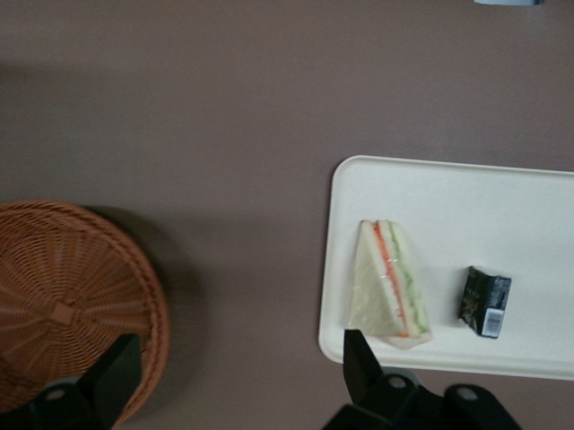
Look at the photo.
Question: If I'm looking through this camera, how far away is the spot at x=115, y=351, in millimeters? Return JSON.
Answer: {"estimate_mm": 125}

Question: How far back from the lens is the spot at x=560, y=192, in millimeters? Return JSON.
Answer: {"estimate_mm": 435}

Question: Please report the distance between the lens and the spot at x=389, y=374. Answer in millimeters. Return JSON.
Answer: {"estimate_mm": 110}

Question: Need depth of the spot at x=230, y=34 from the camera. Answer in millimeters. Return JSON.
Answer: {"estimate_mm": 425}

Question: How far does the spot at x=209, y=55 lie from the point of view of this shot, in millimeters? Return JSON.
Answer: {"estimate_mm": 427}

Question: Judge whether the spot at x=465, y=150 lies more than 700 millimeters away from the camera. Return JSON.
Answer: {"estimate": false}

Question: In this picture, how far from the camera is the spot at x=373, y=26, in millimeters? Return JSON.
Answer: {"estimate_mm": 422}

